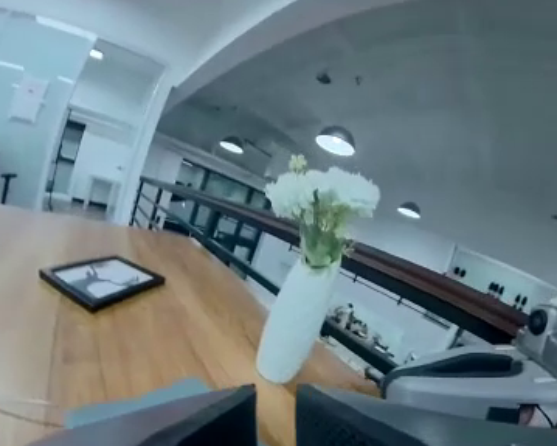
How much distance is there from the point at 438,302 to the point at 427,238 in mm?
5331

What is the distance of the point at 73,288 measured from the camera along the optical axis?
301 millimetres

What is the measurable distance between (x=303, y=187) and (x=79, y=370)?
0.323 m

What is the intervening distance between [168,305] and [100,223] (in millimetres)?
592

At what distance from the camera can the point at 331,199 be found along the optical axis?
246 millimetres

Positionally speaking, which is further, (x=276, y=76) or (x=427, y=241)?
(x=427, y=241)

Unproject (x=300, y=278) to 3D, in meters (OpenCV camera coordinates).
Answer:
(0.028, 0.069, 0.287)

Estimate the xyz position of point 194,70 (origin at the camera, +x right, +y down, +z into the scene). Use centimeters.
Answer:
(-87.4, -168.1, 234.9)

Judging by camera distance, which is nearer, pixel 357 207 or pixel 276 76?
pixel 357 207

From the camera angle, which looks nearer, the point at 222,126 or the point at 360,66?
the point at 360,66

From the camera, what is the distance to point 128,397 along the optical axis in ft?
0.571

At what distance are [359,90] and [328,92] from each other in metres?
0.515

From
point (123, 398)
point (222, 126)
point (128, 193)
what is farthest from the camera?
point (222, 126)

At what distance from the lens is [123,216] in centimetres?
281.7

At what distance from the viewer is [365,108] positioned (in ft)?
12.108

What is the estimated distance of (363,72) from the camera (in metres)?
3.010

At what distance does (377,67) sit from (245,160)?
3.817m

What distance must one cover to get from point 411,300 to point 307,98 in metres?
4.276

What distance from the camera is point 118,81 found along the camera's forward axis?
3.040m

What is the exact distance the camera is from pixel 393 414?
5.5cm

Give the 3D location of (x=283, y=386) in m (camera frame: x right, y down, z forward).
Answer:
(0.008, 0.231, 0.282)

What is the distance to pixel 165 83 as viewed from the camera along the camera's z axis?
2.747 m

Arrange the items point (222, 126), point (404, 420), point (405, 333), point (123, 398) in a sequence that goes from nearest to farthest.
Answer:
point (404, 420), point (123, 398), point (405, 333), point (222, 126)
